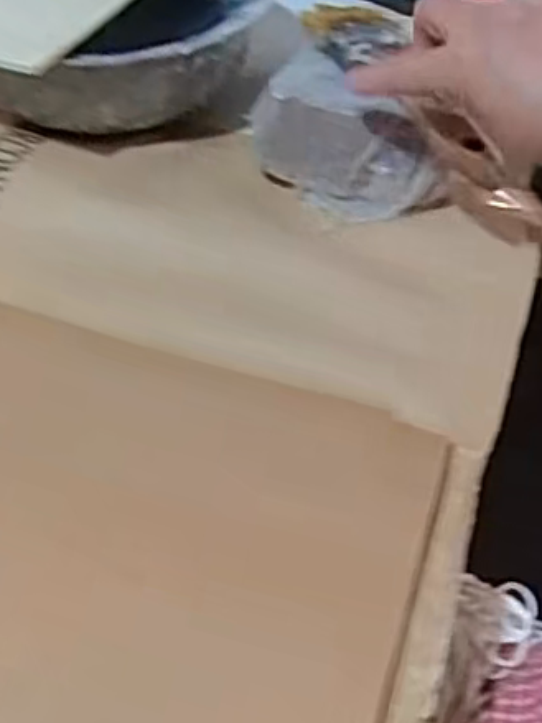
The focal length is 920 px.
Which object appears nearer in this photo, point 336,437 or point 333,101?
point 336,437

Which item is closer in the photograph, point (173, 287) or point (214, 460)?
point (214, 460)

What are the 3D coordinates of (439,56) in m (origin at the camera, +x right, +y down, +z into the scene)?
(0.074, -0.135, 0.404)

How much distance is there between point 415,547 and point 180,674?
0.106 m

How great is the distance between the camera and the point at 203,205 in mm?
531

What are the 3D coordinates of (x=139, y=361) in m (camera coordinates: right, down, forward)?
(-0.063, 0.000, 0.440)

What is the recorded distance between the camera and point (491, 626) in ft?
1.531

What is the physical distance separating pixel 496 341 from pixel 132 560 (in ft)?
0.681

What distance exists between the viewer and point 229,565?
375mm

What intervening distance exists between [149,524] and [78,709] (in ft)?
0.261

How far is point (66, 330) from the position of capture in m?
0.443

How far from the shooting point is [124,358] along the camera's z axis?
0.441 metres

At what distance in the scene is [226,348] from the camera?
0.456 meters

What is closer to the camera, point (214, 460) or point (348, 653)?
point (348, 653)

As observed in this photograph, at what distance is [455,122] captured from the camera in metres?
0.479

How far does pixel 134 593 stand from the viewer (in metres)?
0.362

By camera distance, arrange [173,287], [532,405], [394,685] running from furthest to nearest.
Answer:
[532,405]
[173,287]
[394,685]

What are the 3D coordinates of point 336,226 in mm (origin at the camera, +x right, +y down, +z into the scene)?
(38, -77, 523)

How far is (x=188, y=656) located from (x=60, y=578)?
60 millimetres

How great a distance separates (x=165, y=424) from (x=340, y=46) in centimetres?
24.9

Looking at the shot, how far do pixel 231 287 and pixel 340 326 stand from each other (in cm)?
6.3

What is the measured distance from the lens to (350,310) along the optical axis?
477 mm

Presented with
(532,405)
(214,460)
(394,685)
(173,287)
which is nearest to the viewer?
(394,685)
